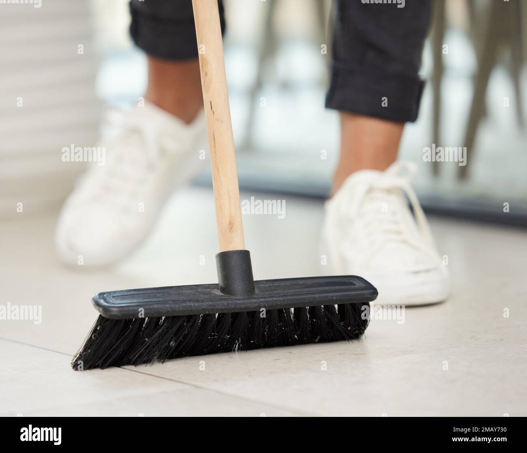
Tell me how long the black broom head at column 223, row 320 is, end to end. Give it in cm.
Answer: Around 28.7 centimeters, longest side.
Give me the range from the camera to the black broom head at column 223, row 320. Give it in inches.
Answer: Depth: 44.1 inches.
